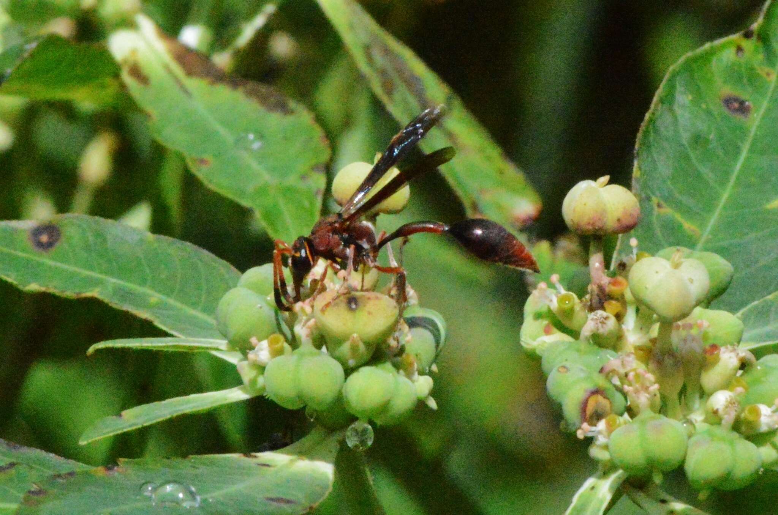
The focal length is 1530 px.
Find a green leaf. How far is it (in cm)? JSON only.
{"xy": [228, 129], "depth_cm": 11.2}
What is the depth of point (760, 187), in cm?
10.4
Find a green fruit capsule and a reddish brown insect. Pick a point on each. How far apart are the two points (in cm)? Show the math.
Green fruit capsule: pixel (669, 286), depth ≈ 8.6 cm
Reddish brown insect: pixel (362, 234), depth ≈ 10.1 cm
Offset across the image ≈ 1.8 cm
Depth offset = 10.1 - 8.6 = 1.5 cm
Straight-line distance = √(offset across the image² + depth offset²) = √(1.8² + 1.5²) = 2.3 cm
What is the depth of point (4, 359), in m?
0.11
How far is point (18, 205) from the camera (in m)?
0.11
